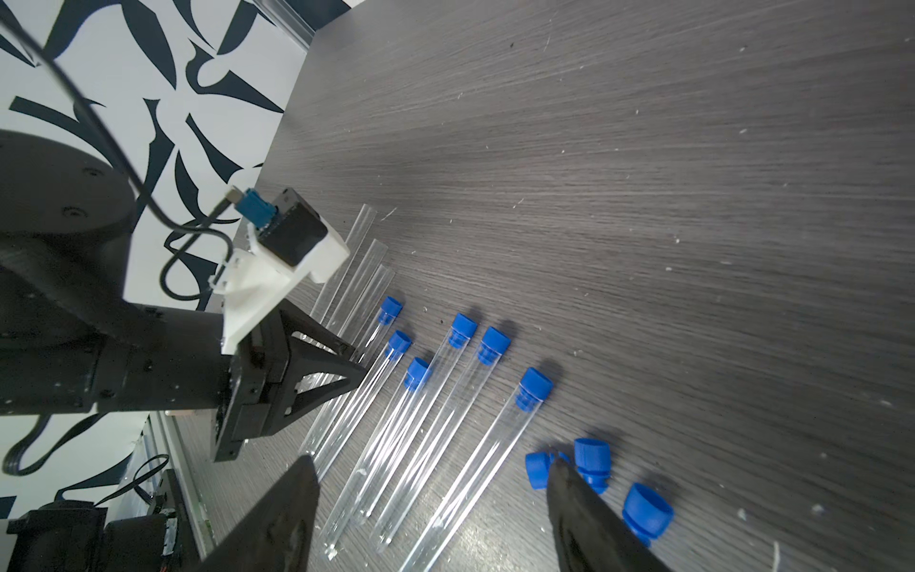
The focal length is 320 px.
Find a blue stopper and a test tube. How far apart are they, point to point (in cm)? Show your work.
Blue stopper: at (646, 509), depth ~ 13.3 cm
Test tube: at (493, 344), depth ~ 20.0 cm
Difference across the image ~ 7.5 cm
Depth difference = 20.0 - 13.3 = 6.7 cm
Distance = sqrt(difference across the image**2 + depth difference**2) = sqrt(7.5**2 + 6.7**2) = 10.1 cm
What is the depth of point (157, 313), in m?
0.192
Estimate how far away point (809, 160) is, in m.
0.140
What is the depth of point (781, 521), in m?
0.118
